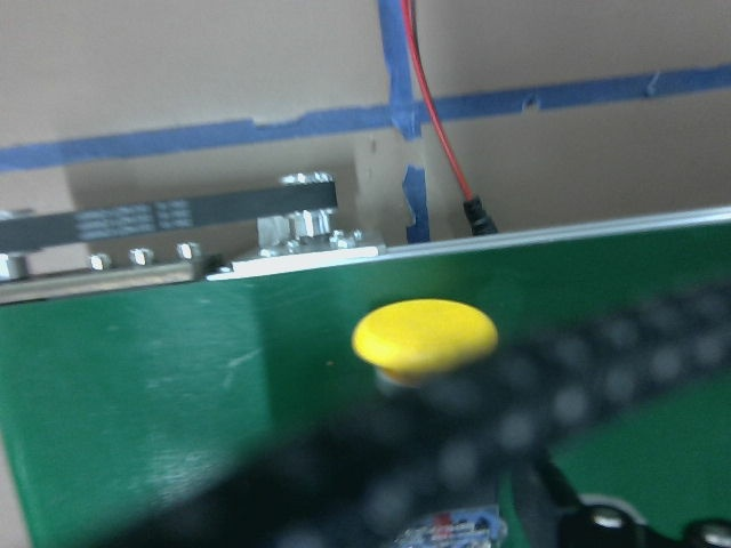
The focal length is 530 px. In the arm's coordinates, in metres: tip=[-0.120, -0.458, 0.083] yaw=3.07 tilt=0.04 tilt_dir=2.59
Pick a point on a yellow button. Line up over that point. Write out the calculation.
Yellow button: at (415, 339)
Spot straight below the gripper: (390, 376)
Error right in the image ≈ 0.002 m
Error up in the image ≈ 0.039 m
Image right, in the arm's axes = (cos(yaw), sin(yaw)) = (cos(3.07), sin(3.07)) = (-0.997, 0.072)
Image up, in the arm's axes = (-sin(yaw), cos(yaw)) = (-0.072, -0.997)
Move = error right * image right + error up * image up = 0.002 * (-0.997, 0.072) + 0.039 * (-0.072, -0.997) = (-0.005, -0.039) m
New position = tip + move = (-0.120, -0.458) + (-0.005, -0.039) = (-0.125, -0.497) m
Distance to move = sqrt((-0.005)^2 + (-0.039)^2) = 0.039 m
Lined up before the move (within 0.02 m)? 0.039 >= 0.02, so no
